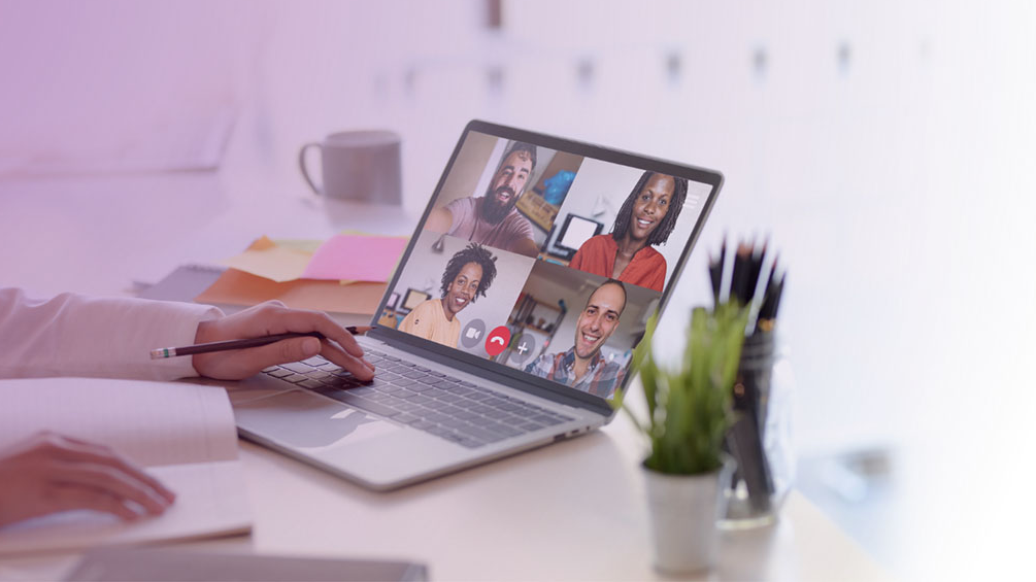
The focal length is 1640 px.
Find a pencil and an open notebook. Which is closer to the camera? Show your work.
Pencil: pixel (233, 343), depth ≈ 135.3 cm
Open notebook: pixel (122, 425), depth ≈ 120.4 cm
Comparison: 120.4 < 135.3
Answer: open notebook
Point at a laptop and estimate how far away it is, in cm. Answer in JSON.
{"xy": [498, 314], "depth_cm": 139.0}
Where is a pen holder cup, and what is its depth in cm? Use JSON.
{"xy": [761, 433], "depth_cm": 111.4}
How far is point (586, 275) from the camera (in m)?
1.353
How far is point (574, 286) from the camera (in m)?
1.356
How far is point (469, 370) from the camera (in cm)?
137.9
